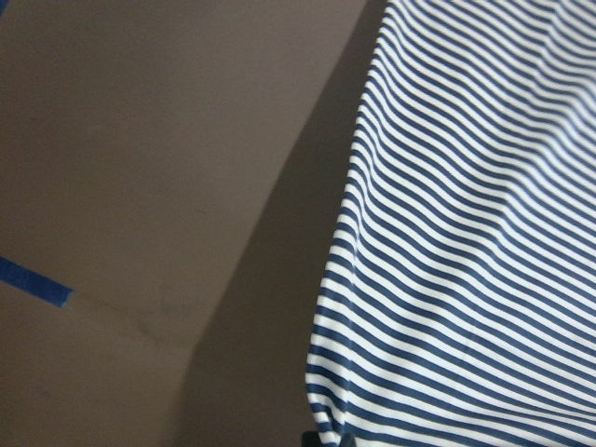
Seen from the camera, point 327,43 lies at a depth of 8 inches.
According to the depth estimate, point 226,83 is 8 inches from the camera.
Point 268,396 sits 8 inches from the camera.
